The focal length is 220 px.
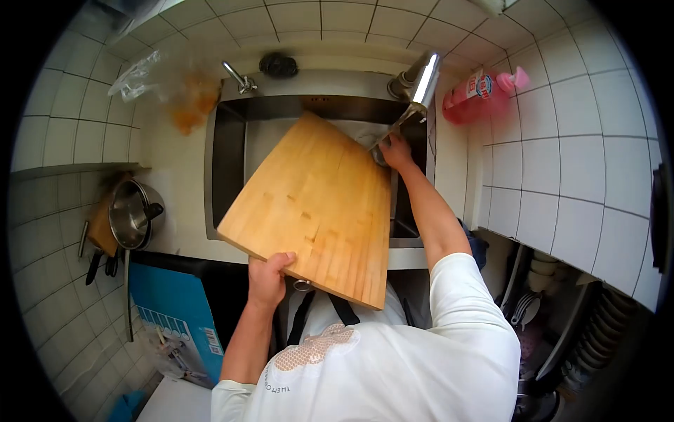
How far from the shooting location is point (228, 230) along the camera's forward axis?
11.16 inches

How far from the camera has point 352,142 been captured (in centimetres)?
60.5

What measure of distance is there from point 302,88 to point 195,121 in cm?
29.0

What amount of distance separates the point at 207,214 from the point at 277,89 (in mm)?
371

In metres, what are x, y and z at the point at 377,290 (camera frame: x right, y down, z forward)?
(0.075, 0.136, 0.389)

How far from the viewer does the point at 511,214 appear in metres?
0.364

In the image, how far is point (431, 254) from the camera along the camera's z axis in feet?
1.152

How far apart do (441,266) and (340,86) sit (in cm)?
45.5

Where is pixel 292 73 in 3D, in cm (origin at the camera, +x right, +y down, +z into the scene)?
(-10.7, -34.4, 42.2)

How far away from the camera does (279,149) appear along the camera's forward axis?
16.73 inches

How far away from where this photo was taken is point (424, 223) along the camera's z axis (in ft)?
1.270

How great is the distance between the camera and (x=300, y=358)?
0.266 meters

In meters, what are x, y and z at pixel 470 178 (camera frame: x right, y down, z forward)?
(0.346, -0.105, 0.480)

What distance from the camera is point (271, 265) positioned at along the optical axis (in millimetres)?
291

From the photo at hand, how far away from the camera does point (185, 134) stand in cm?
44.4

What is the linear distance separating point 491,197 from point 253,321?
0.551 m
